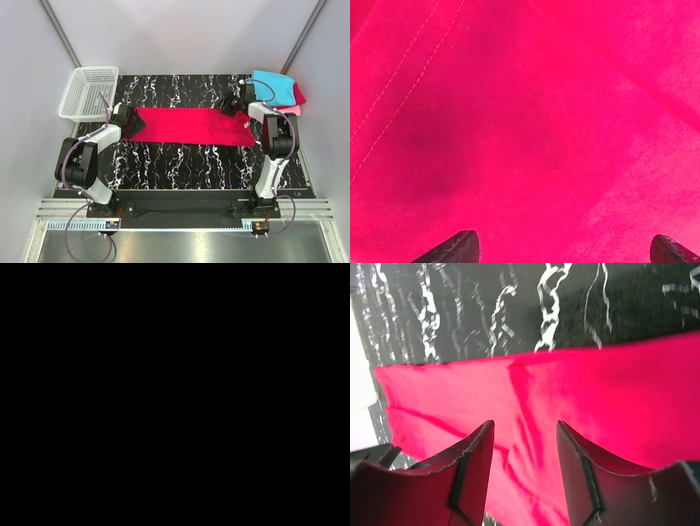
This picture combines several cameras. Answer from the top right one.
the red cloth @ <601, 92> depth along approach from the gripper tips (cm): 6.2
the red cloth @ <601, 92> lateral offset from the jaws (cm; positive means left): -1.4
